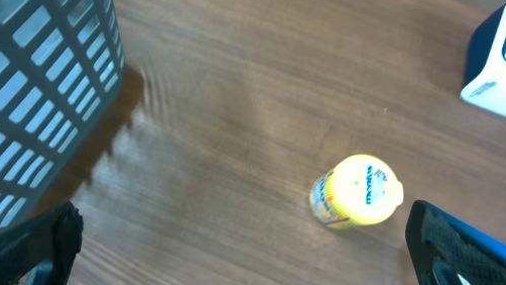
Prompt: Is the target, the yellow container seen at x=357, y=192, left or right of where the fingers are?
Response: Right.

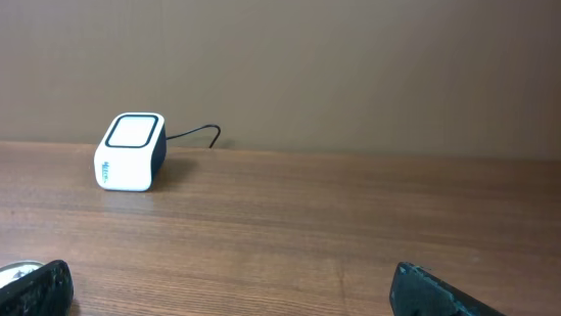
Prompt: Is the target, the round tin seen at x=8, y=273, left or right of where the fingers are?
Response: Left.

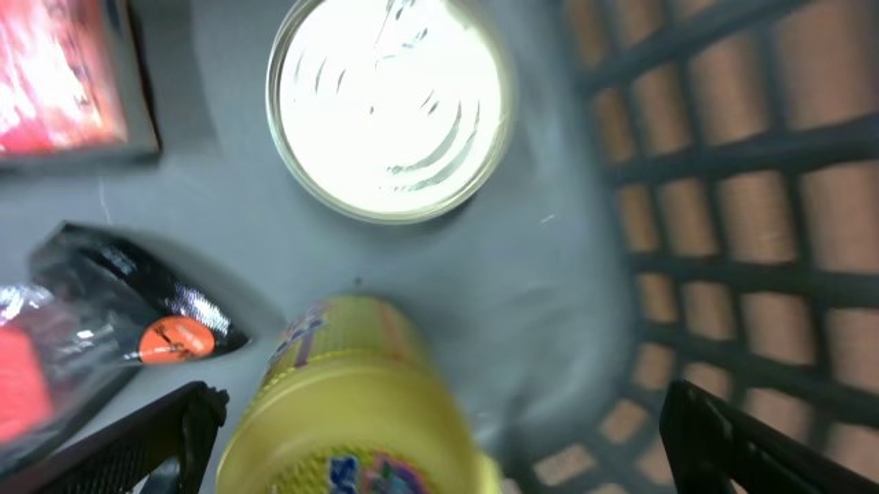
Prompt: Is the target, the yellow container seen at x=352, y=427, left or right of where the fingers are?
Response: Left.

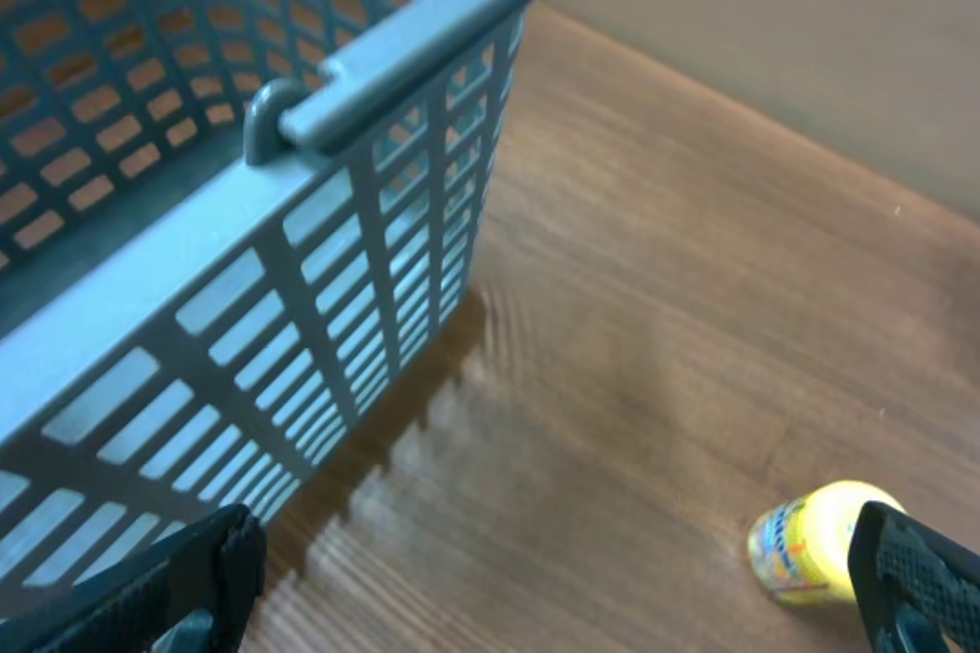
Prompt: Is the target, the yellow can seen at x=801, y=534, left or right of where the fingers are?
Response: Right.

